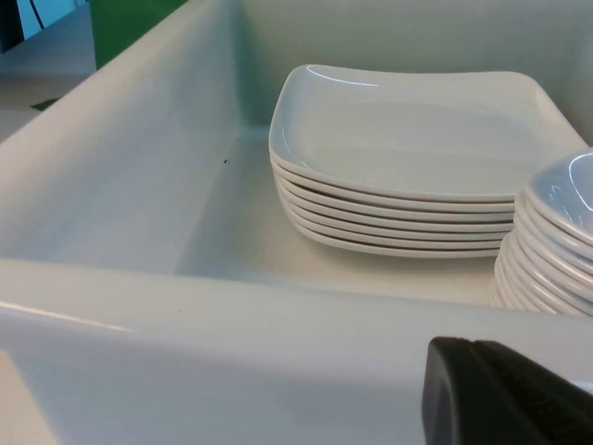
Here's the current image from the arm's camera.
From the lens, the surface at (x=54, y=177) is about 24.5cm away.
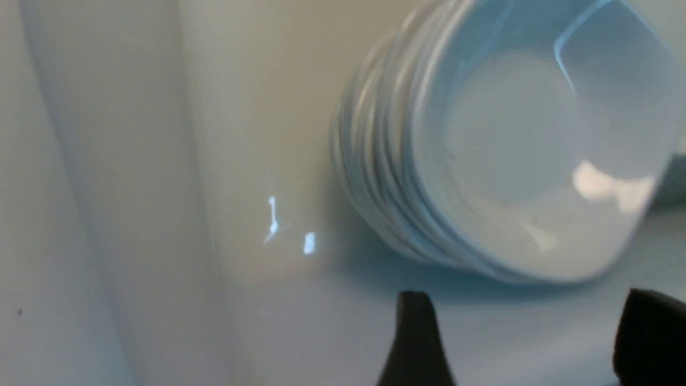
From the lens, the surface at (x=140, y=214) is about 23.6cm away.
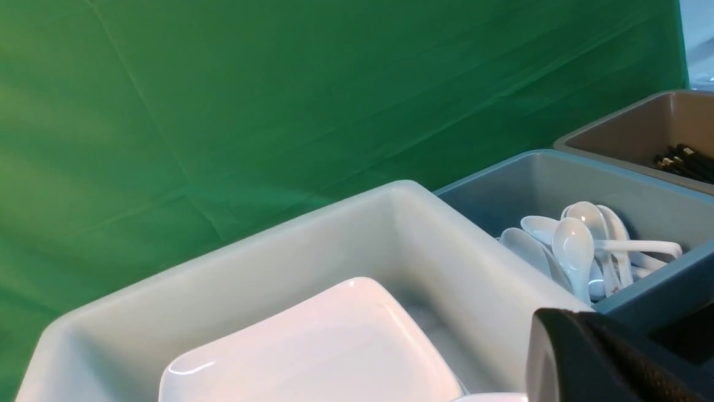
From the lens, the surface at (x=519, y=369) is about 44.5cm away.
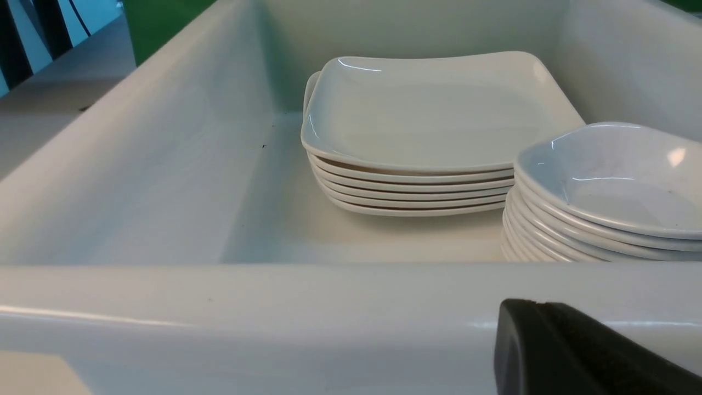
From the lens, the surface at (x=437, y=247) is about 39.0cm away.
